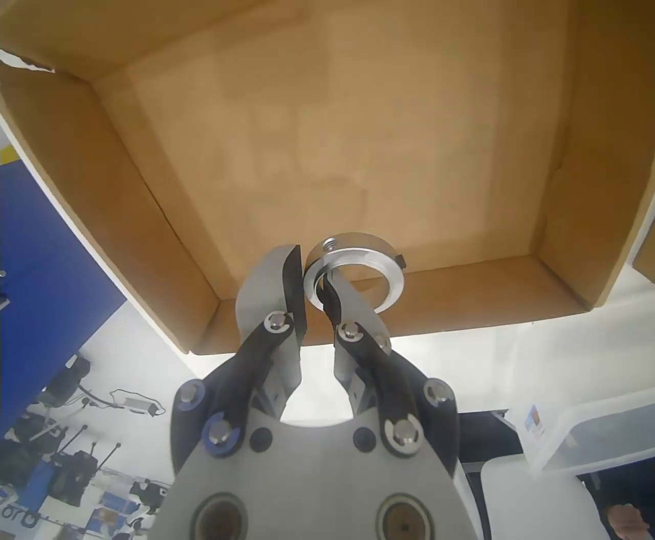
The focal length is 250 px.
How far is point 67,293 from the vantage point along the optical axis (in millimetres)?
822

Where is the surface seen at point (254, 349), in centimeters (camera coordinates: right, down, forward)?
(-2.1, 2.7, 8.3)

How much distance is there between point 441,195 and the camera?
179 mm

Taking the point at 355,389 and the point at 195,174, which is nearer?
the point at 355,389

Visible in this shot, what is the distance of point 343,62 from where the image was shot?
0.140 m

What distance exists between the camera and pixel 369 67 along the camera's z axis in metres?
0.141

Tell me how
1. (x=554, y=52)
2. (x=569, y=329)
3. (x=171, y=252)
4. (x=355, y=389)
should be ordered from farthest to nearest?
(x=569, y=329) > (x=171, y=252) > (x=554, y=52) > (x=355, y=389)

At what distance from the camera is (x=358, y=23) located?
12.9cm

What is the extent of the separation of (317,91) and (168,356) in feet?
6.705

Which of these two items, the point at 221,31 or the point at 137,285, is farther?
the point at 137,285

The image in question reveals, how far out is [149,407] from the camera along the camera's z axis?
6.928ft

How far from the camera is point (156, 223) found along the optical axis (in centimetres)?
19.4

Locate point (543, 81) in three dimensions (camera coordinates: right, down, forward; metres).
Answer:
(0.137, -0.115, 0.133)

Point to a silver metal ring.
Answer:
[358,255]

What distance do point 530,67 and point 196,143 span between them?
0.219 meters

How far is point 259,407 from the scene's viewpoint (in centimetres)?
7.1

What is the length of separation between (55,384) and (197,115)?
7.313 feet

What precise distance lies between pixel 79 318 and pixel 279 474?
1158mm
